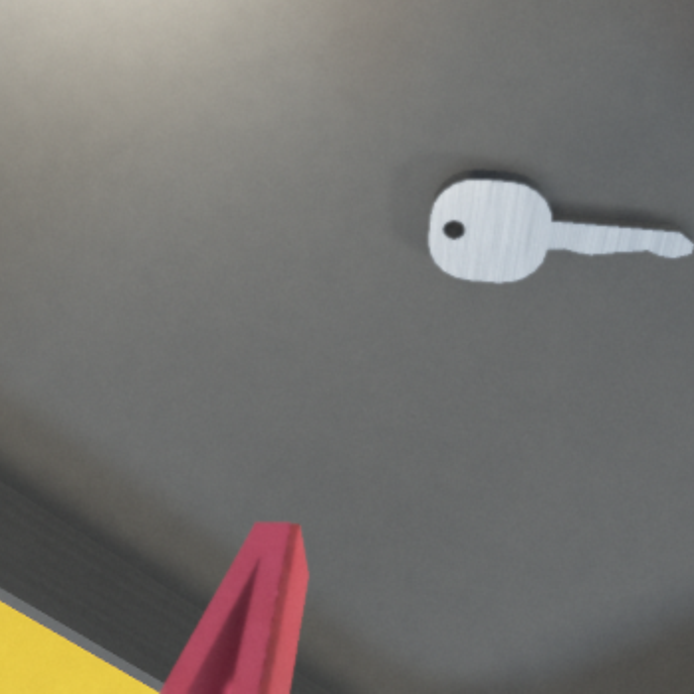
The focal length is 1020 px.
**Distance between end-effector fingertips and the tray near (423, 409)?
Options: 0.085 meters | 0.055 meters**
0.085 meters

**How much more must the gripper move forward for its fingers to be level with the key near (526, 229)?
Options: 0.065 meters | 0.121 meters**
0.065 meters

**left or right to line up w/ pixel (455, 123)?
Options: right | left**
left

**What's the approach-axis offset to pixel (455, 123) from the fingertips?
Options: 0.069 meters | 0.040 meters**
0.069 meters

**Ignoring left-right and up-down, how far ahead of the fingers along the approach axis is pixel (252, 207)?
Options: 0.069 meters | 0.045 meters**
0.069 meters

